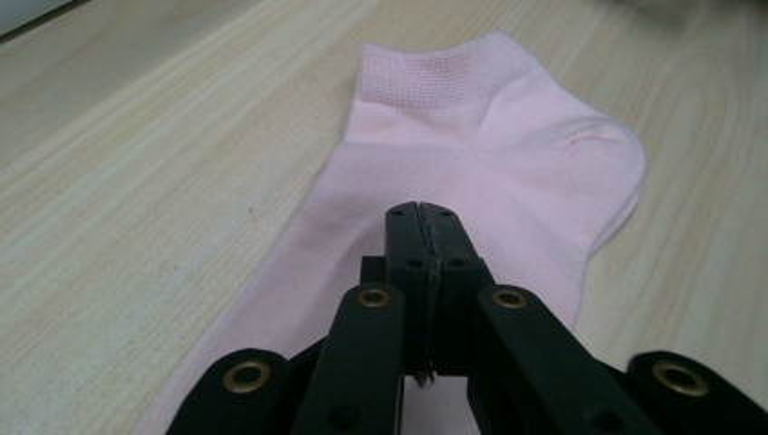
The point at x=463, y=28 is 0.000m above the tabletop.
